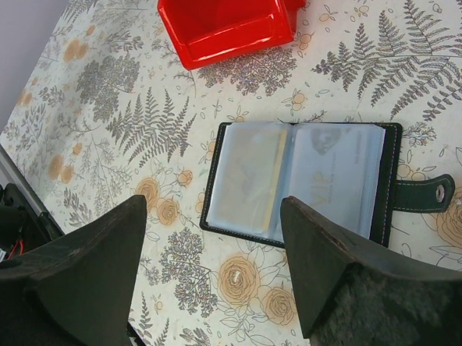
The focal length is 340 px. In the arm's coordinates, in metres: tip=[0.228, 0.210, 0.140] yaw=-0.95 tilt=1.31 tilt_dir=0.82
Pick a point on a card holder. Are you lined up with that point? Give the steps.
Card holder: at (421, 197)
Where the gripper would land if lowered straight down: (321, 240)
Offset right in the image ≈ 0.071 m
Offset up in the image ≈ 0.022 m
Image right, in the arm's axes = (cos(yaw), sin(yaw)) = (cos(-0.95), sin(-0.95)) = (0.582, -0.813)
Image up, in the arm's axes = (-sin(yaw), cos(yaw)) = (0.813, 0.582)
Move = offset right × image right + offset up × image up = 0.071 × (0.582, -0.813) + 0.022 × (0.813, 0.582) = (0.059, -0.045) m
New position = tip + move = (0.228, 0.210) + (0.059, -0.045) = (0.287, 0.165) m
Distance to move = √(0.059² + (-0.045)²) = 0.074 m
Lined up (within 0.02 m)? 0.074 ≥ 0.02, so no
